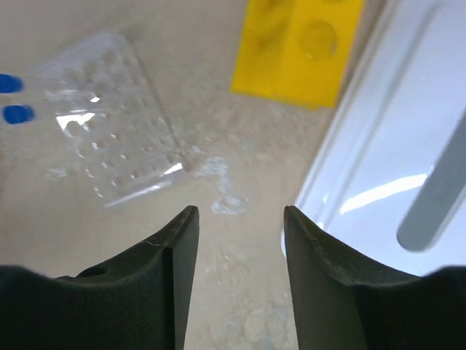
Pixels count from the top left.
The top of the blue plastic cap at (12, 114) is 8.8 centimetres above the table.
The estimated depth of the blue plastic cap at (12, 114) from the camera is 21.2 centimetres.
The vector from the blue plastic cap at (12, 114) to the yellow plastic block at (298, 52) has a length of 19.3 centimetres.
